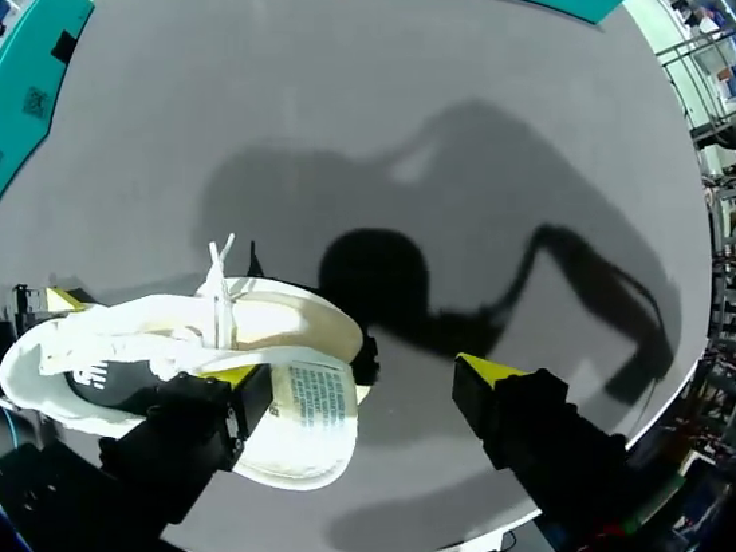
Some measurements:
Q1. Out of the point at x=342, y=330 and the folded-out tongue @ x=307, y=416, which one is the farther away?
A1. The point at x=342, y=330

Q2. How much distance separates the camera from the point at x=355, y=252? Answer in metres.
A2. 0.180 metres

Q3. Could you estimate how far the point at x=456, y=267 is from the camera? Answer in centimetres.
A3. 18.5 centimetres

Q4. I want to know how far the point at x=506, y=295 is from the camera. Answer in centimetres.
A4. 18.9 centimetres

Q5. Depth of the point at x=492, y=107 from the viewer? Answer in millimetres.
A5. 177 millimetres

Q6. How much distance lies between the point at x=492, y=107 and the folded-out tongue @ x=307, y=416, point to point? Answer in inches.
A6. 9.4 inches

